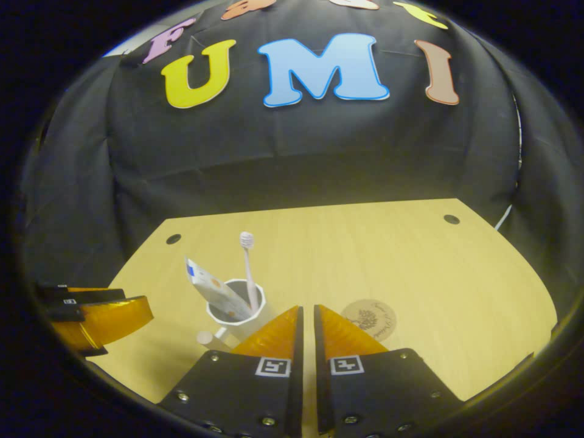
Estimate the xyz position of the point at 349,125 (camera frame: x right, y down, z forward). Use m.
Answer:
(0.149, -0.287, 0.454)

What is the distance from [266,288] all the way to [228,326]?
16.4 centimetres

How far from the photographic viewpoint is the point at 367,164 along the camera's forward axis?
0.514 metres

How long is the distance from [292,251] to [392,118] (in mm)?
479

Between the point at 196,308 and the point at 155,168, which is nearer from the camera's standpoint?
the point at 196,308

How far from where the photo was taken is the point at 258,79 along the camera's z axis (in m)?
0.409

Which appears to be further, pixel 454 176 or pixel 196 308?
pixel 454 176

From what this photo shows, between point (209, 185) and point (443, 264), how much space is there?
2.339ft

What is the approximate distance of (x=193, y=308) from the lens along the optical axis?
11.45 inches

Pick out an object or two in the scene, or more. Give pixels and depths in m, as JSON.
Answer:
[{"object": "cup", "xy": [244, 330], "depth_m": 0.171}]

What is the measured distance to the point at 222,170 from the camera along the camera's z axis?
585 millimetres

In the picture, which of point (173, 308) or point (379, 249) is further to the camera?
point (379, 249)

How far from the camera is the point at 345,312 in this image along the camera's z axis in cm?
26.1

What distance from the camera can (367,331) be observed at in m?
0.221

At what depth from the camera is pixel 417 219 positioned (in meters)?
0.452

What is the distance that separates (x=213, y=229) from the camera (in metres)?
0.549

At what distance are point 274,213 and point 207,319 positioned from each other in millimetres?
389

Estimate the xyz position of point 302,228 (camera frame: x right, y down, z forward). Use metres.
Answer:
(0.025, 0.027, 0.494)
